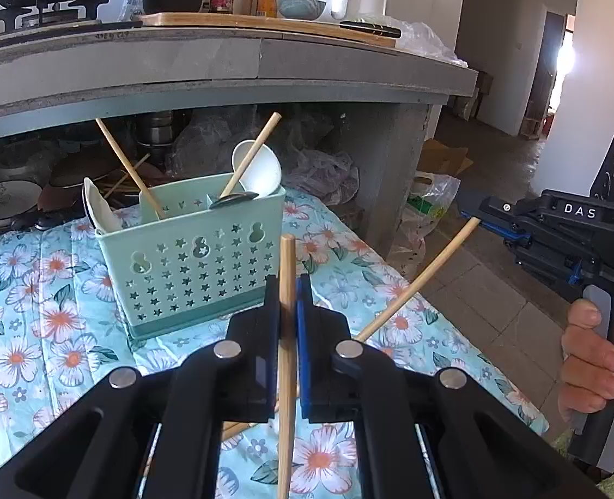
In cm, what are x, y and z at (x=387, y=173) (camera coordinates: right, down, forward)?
(19.5, -18.0, 77.8)

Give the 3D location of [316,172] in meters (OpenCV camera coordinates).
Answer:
(0.023, -0.186, 0.798)

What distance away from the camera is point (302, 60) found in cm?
42.2

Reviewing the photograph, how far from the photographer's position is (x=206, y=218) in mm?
285

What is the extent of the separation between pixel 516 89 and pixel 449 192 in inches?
169.93

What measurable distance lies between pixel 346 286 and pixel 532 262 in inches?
9.85

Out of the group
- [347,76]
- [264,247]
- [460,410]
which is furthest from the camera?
[347,76]

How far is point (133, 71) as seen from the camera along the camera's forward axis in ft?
1.006

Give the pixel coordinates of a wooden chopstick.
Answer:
[285,380]

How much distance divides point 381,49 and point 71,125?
70.6 cm

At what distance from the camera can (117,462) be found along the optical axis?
4.9 centimetres

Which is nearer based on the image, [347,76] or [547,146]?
[347,76]

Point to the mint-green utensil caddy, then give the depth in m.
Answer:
[200,259], 0.309 m

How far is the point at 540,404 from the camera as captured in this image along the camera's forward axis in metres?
0.814

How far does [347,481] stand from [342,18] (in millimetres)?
920

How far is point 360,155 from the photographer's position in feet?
2.640

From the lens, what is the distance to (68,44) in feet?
0.796

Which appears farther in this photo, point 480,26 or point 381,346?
point 480,26

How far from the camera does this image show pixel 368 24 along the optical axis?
544 millimetres
